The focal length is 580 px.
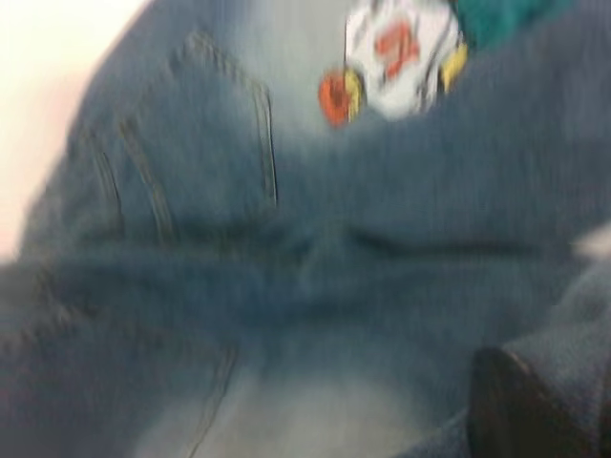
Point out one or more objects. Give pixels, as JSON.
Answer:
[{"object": "back pocket", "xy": [192, 134]}]

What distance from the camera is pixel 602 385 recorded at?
0.352 feet

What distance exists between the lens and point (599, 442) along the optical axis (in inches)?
4.17

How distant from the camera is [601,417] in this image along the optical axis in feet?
0.344
